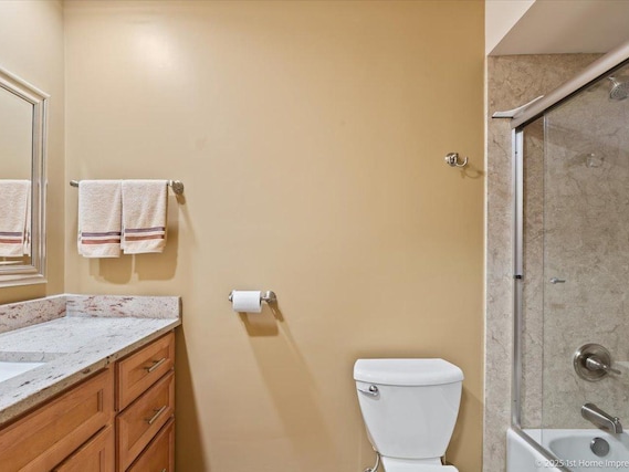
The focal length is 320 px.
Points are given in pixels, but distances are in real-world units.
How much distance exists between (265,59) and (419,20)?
746 millimetres

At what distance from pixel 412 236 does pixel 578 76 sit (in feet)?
2.69

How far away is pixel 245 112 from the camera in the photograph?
4.93ft

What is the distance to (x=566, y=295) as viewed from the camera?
1.47 metres

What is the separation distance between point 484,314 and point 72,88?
7.36 feet

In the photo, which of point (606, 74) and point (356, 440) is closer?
point (606, 74)

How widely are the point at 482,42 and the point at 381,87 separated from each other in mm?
507

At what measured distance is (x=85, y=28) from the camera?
1486 mm

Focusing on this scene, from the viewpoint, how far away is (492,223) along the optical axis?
59.7 inches

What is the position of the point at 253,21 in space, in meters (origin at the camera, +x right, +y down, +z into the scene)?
(-0.29, -1.03, 1.50)

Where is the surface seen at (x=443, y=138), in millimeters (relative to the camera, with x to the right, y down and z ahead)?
(606, -459, 1527)

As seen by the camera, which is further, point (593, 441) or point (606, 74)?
point (593, 441)

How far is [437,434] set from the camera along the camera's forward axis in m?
1.32

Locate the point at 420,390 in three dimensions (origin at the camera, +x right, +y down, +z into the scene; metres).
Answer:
(0.43, 0.63, 1.31)

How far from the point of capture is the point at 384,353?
150 centimetres

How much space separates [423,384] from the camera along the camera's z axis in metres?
1.31

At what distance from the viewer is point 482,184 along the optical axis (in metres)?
1.53

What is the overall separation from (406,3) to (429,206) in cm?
96

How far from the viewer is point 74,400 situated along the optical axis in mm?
822

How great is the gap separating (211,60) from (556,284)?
1.91 metres
